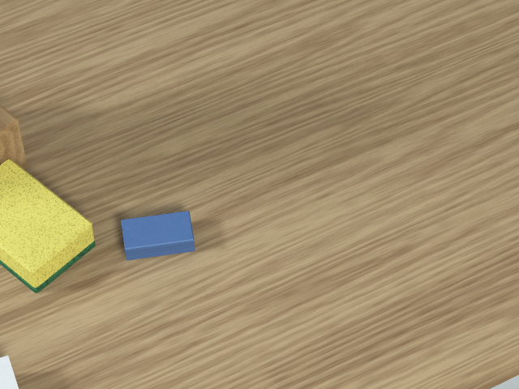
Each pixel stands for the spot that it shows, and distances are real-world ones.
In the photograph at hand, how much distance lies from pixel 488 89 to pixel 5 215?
0.398m

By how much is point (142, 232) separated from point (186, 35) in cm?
21.7

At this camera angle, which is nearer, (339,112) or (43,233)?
(43,233)

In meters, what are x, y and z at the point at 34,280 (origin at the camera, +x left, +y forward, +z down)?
(0.161, 1.122, 0.062)

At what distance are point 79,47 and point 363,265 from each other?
0.315m

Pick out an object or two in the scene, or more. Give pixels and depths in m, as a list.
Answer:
- sponge (38, 229): 1.135 m

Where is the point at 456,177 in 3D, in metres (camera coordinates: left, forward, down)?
(-0.151, 1.198, -0.013)

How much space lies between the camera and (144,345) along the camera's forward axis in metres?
1.107

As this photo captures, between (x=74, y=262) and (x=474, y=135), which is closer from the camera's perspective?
(x=74, y=262)

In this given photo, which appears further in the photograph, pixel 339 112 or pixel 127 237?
pixel 339 112

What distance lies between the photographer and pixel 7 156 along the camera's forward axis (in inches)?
46.40

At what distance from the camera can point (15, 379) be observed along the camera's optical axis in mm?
1061

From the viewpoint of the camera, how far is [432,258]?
115.1 cm

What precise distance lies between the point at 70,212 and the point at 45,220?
0.019 m

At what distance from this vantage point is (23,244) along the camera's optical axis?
112.7 cm

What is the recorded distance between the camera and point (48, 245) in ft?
3.693

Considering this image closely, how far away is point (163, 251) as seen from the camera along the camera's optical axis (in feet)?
3.774

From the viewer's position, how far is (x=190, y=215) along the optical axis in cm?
115.9
